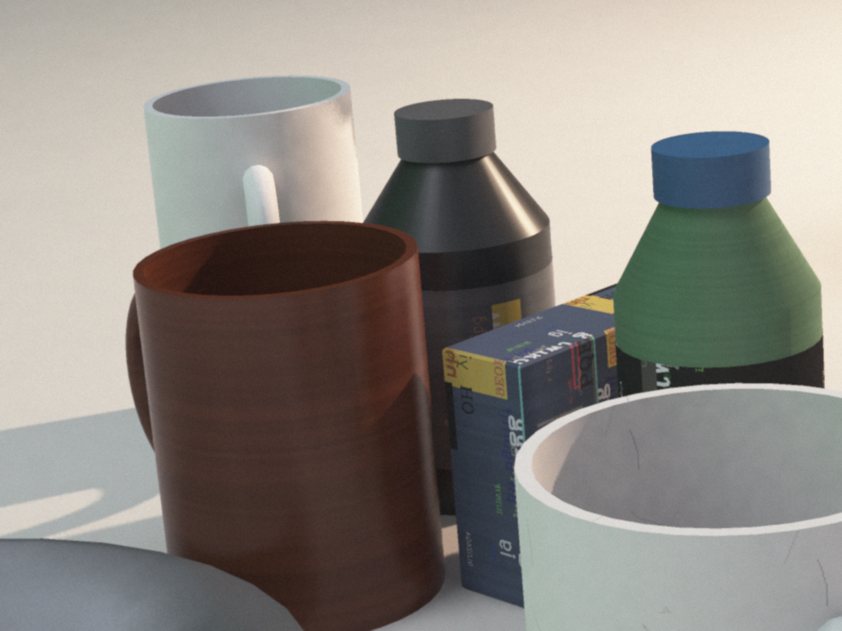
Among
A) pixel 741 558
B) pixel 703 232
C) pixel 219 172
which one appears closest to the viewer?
pixel 741 558

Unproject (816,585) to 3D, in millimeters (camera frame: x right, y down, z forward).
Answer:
(64, 44, 359)

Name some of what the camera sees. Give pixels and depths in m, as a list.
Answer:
- mug (293,415): 0.577 m

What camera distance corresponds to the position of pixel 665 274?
0.558m

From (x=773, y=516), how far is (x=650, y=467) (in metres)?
0.026

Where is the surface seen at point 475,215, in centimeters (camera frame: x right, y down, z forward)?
(1.6, -2.9, 65.3)

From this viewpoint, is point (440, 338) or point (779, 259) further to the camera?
point (440, 338)

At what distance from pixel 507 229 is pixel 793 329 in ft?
0.404

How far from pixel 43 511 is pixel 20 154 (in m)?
0.568

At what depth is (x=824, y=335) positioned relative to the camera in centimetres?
81.2

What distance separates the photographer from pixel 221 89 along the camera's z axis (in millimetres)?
774

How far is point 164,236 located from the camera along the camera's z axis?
2.436 feet

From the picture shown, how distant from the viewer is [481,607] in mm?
608

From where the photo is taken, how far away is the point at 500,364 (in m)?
0.585

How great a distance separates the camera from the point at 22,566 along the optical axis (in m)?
0.612

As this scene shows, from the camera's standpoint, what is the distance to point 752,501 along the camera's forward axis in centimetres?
42.9

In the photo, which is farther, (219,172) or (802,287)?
(219,172)
